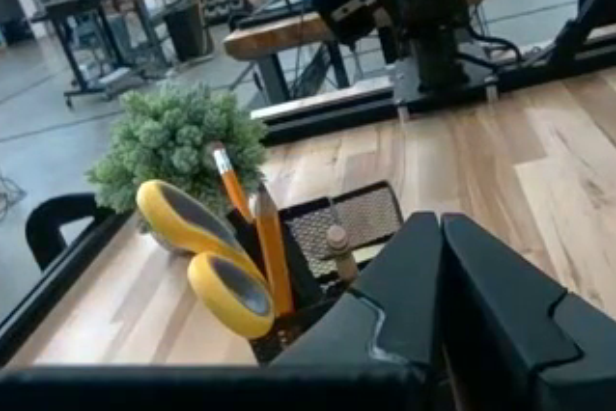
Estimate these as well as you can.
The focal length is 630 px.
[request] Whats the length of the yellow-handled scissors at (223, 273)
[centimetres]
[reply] 6.4
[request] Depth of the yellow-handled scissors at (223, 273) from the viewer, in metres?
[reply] 0.216
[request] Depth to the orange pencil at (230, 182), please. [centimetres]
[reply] 34.9
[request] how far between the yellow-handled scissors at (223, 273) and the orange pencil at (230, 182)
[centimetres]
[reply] 13.9
